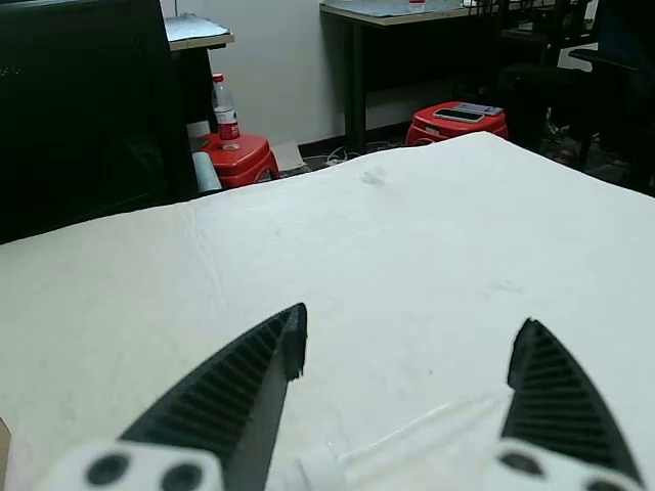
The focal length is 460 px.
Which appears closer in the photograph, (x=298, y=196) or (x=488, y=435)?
(x=488, y=435)

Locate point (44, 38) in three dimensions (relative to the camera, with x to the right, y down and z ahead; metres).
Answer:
(-0.292, -0.211, 0.490)

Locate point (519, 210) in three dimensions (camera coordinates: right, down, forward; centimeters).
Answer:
(17.5, -2.5, 41.3)

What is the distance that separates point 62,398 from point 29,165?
1.258 feet

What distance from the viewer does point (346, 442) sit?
0.240 meters

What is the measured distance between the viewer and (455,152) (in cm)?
51.1

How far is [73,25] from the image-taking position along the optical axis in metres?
0.494

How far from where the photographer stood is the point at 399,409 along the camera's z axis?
9.92 inches

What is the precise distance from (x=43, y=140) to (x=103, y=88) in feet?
0.310

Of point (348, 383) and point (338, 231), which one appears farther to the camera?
point (338, 231)

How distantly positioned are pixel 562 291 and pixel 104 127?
0.524 m

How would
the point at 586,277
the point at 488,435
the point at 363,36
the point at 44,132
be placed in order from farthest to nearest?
the point at 363,36
the point at 44,132
the point at 586,277
the point at 488,435

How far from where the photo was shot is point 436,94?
203.9 centimetres

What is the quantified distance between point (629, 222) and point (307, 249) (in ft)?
0.875

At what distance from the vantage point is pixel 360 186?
0.463 metres

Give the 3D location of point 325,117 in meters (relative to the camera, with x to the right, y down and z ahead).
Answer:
(0.019, -0.549, 2.107)

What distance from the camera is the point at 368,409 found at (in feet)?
0.835

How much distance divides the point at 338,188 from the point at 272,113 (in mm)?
1626

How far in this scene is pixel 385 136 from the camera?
204.5 cm

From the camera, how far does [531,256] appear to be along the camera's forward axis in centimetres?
35.8

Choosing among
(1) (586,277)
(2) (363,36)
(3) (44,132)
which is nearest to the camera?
(1) (586,277)

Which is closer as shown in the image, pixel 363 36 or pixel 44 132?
pixel 44 132

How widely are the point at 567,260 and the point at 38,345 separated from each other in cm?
38.3
